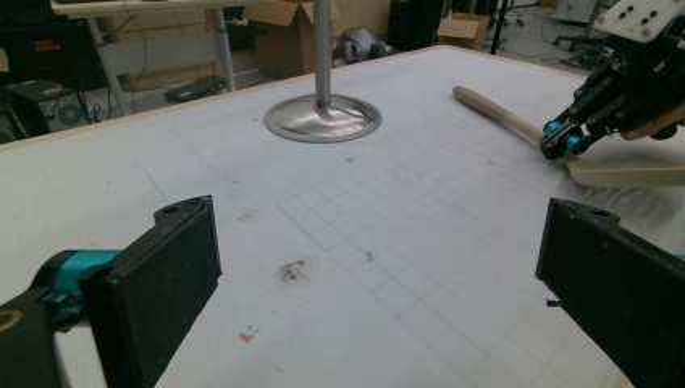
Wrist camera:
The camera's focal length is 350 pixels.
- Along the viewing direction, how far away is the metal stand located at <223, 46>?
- About 1.908m from the camera.
